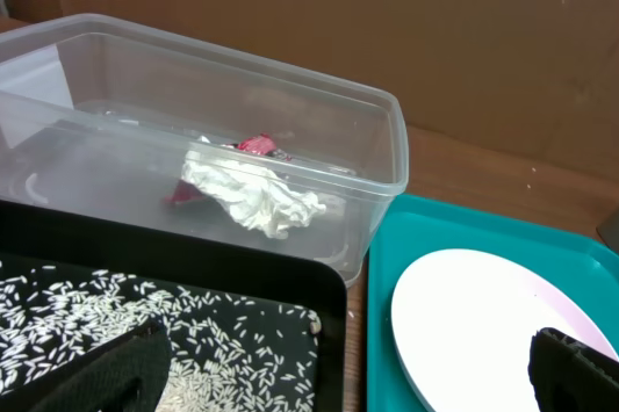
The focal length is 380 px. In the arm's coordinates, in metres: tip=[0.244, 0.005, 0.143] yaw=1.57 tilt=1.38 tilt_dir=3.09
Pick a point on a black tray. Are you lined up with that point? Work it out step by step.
Black tray: at (27, 231)
Spot straight below the gripper: below the image
Offset right in the image ≈ -0.187 m
Offset up in the image ≈ 0.132 m
Image right, in the arm's axes = (cos(yaw), sin(yaw)) = (cos(1.57), sin(1.57)) = (0.001, 1.000)
Image up, in the arm's axes = (-sin(yaw), cos(yaw)) = (-1.000, 0.001)
Move = offset right * image right + offset up * image up = -0.187 * (0.001, 1.000) + 0.132 * (-1.000, 0.001) = (-0.132, -0.187) m
Target = tip + move = (0.244, 0.005) + (-0.132, -0.187) = (0.112, -0.182) m
Length of the move = sqrt((-0.132)^2 + (-0.187)^2) = 0.229 m
Lined up (within 0.02 m)? 0.229 >= 0.02, so no
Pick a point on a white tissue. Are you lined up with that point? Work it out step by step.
White tissue: at (264, 207)
Spot straight below the gripper: below the image
Offset right in the image ≈ -0.040 m
Offset up in the image ≈ 0.163 m
Image right, in the arm's axes = (cos(yaw), sin(yaw)) = (cos(1.57), sin(1.57)) = (0.001, 1.000)
Image up, in the arm's axes = (-sin(yaw), cos(yaw)) = (-1.000, 0.001)
Move = offset right * image right + offset up * image up = -0.040 * (0.001, 1.000) + 0.163 * (-1.000, 0.001) = (-0.163, -0.040) m
Target = tip + move = (0.244, 0.005) + (-0.163, -0.040) = (0.081, -0.035) m
Length of the move = sqrt((-0.163)^2 + (-0.040)^2) = 0.168 m
Lined up (within 0.02 m)? 0.168 >= 0.02, so no
